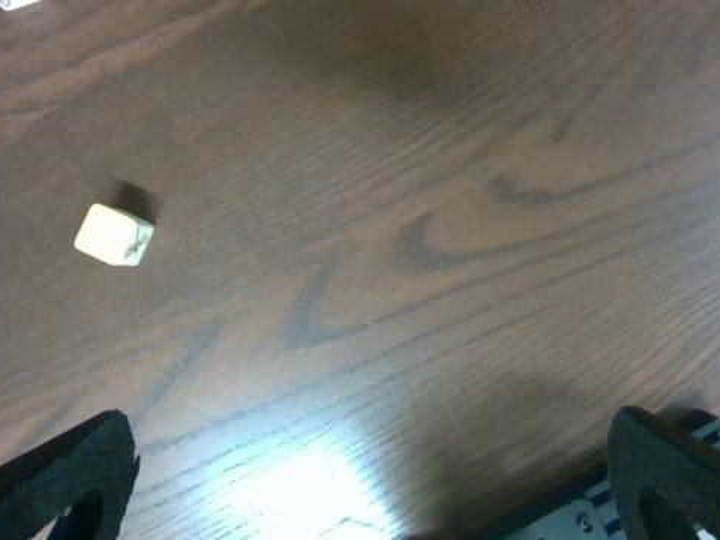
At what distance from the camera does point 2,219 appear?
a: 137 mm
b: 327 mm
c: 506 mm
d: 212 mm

b: 327 mm

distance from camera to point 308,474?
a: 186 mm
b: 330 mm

b: 330 mm

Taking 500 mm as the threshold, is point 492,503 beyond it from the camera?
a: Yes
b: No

b: No

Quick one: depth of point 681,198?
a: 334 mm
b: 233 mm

a: 334 mm

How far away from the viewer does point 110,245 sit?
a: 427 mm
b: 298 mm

b: 298 mm

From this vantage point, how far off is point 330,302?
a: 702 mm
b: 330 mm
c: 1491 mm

b: 330 mm

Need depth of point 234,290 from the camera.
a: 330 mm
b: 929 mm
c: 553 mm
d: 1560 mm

a: 330 mm

